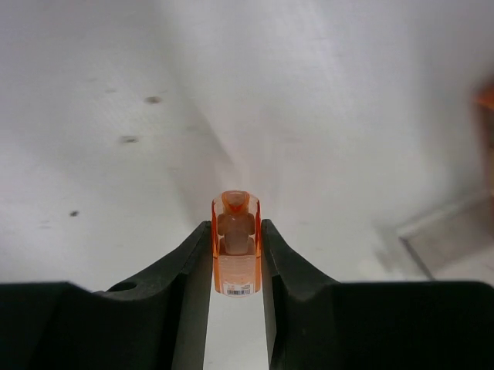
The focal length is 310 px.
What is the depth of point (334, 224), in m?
0.227
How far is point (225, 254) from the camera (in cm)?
14.0
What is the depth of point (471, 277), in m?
0.294
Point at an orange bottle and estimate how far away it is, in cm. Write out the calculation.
Location: (235, 233)
Endpoints: (234, 190), (238, 296)
Size in pixels = sqrt((238 - 234)**2 + (296 - 190)**2) = 106 px
Physical size ~ 5.2 cm
Depth = focal length * physical size / size in pixels = 310 * 5.2 / 106 = 15.2 cm
